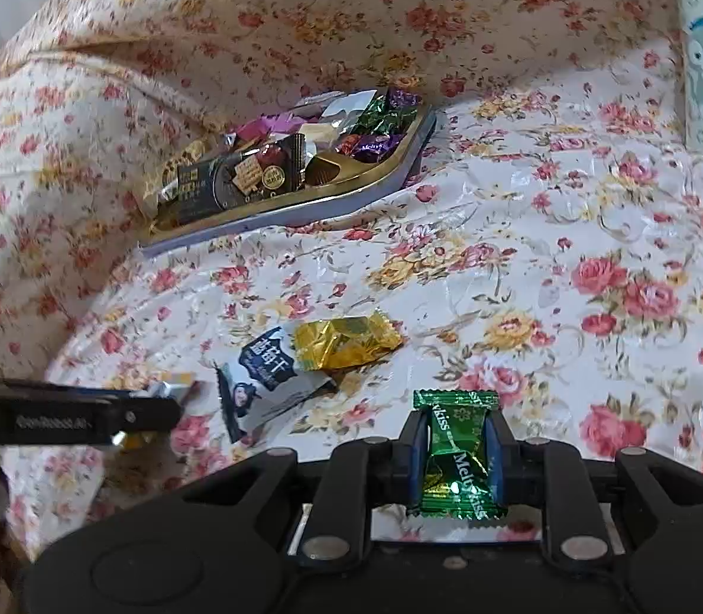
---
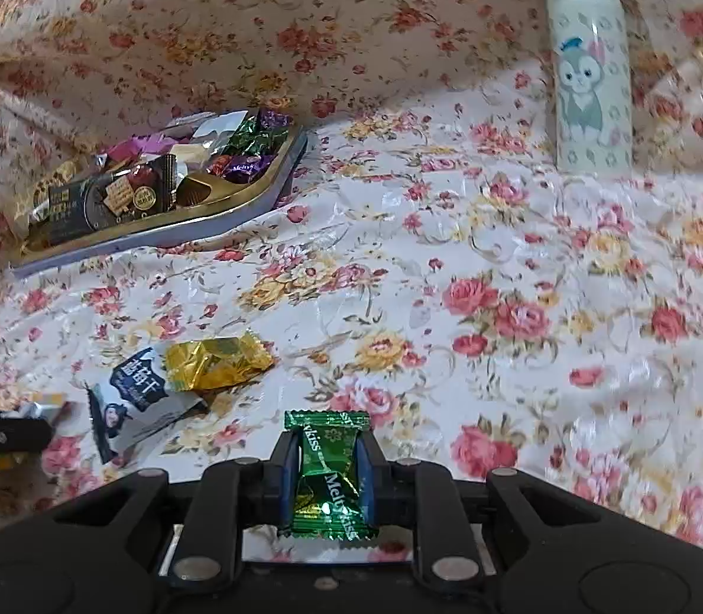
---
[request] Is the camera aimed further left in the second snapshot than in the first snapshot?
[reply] No
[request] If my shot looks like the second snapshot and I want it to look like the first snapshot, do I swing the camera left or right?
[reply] Left
